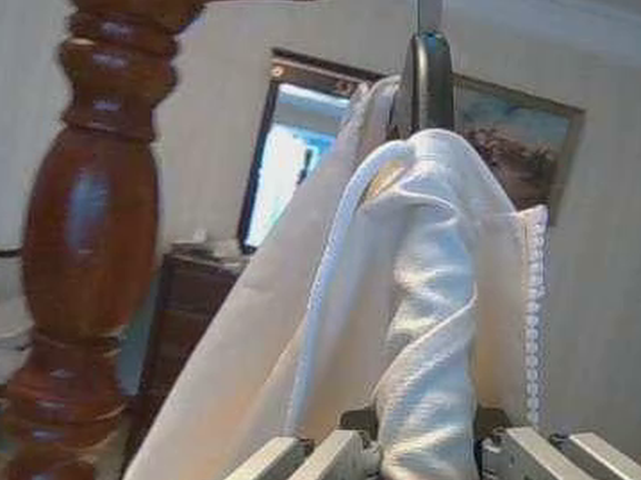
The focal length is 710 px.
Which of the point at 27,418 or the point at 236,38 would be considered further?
the point at 236,38

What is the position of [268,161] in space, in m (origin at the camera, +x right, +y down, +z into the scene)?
(-0.242, -0.376, 3.449)

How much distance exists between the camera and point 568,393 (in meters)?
3.594

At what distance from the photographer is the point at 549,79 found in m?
3.497

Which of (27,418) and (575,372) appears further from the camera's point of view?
(575,372)

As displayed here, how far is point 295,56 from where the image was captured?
11.102 feet

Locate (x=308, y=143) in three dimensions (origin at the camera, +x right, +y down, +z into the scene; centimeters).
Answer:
(-5.4, -46.5, 345.1)

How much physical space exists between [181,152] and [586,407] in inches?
96.84

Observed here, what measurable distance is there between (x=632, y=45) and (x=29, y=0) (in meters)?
2.950

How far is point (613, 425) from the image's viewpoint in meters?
3.602

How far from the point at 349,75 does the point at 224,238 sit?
99.6 centimetres

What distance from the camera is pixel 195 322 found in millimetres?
3032

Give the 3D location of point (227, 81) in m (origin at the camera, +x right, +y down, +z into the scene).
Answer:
(-0.440, -0.764, 3.472)

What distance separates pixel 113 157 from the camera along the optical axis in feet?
1.442

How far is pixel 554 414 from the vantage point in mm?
3587

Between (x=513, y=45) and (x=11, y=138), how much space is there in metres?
2.472

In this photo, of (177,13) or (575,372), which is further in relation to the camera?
(575,372)

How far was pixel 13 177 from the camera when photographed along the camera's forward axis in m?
3.480

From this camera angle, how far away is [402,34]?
3.438 meters

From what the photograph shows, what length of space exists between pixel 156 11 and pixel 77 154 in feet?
0.316

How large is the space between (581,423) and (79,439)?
11.732 ft
